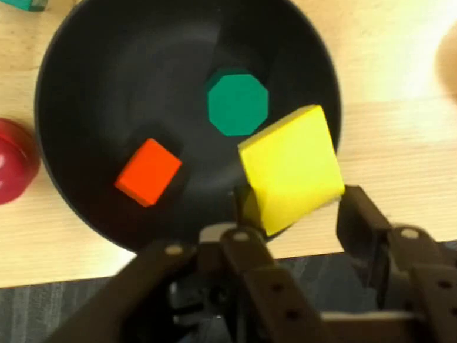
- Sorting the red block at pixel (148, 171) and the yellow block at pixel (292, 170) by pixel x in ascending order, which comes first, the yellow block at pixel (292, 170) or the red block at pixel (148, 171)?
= the red block
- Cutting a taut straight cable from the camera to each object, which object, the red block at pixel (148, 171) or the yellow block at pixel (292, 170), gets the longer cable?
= the red block
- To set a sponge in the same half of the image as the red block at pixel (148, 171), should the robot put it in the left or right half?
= left
